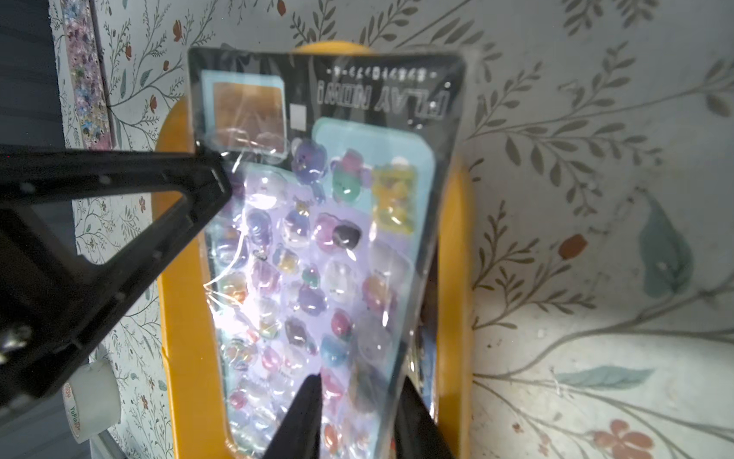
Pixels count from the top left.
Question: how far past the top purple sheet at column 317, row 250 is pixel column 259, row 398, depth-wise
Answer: 37 mm

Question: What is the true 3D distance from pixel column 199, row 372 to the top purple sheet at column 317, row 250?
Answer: 134 mm

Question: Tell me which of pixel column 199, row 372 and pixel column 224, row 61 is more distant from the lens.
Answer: pixel column 199, row 372

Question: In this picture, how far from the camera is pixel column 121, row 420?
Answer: 439 mm

